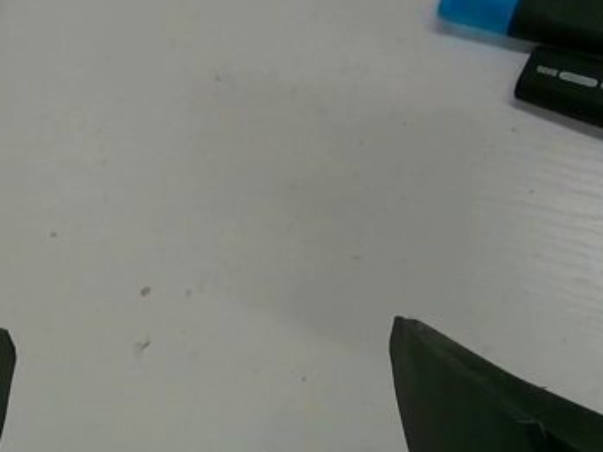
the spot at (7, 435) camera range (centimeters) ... 33.9
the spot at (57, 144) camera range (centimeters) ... 37.7
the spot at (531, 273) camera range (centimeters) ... 27.8
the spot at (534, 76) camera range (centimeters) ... 28.6
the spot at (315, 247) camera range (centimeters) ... 31.0
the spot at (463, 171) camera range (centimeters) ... 29.7
